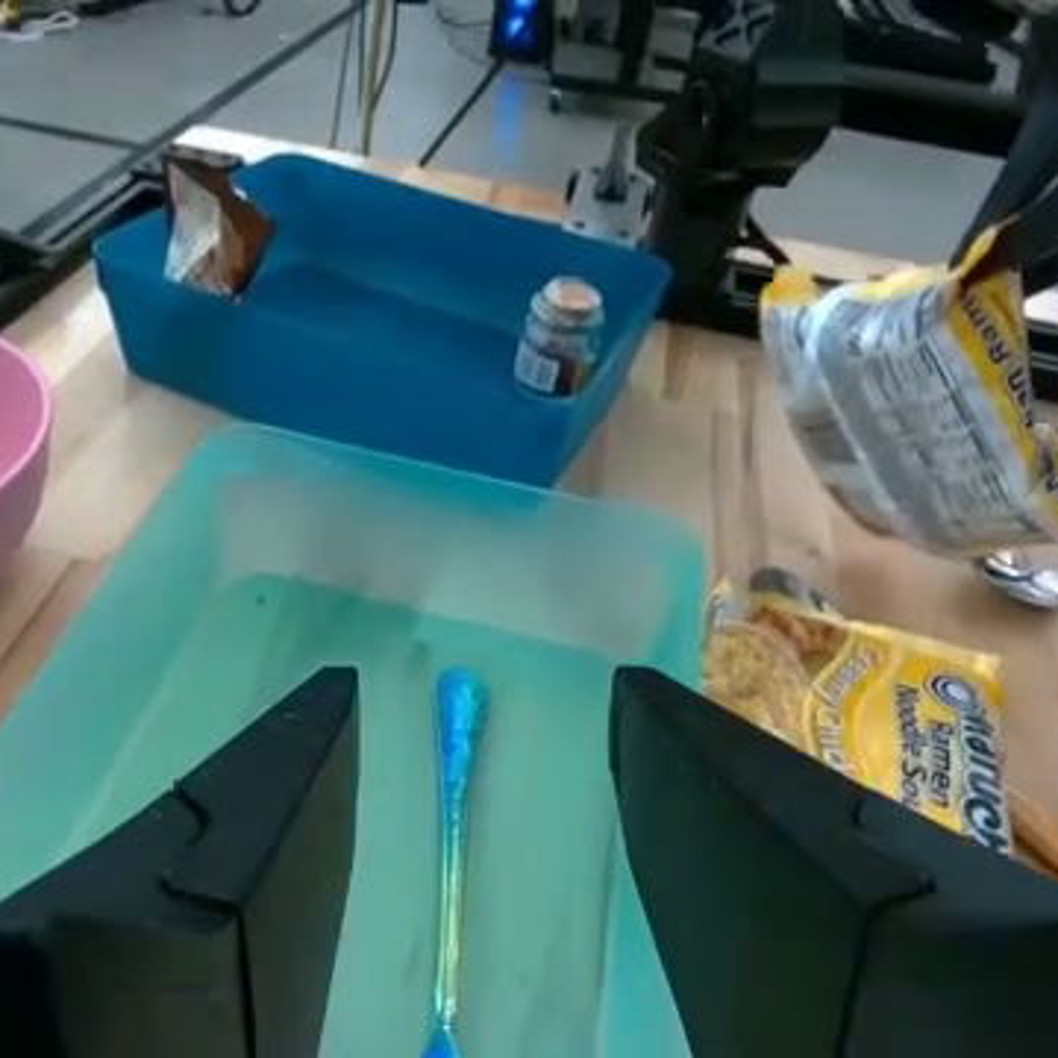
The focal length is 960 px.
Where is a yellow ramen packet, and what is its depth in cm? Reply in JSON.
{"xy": [915, 398], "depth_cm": 33.4}
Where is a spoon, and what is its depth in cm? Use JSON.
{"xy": [456, 771], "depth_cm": 32.6}
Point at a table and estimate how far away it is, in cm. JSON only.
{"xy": [706, 471], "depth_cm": 48.8}
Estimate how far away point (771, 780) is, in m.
0.077
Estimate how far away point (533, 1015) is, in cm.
27.2
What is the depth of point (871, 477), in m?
0.366
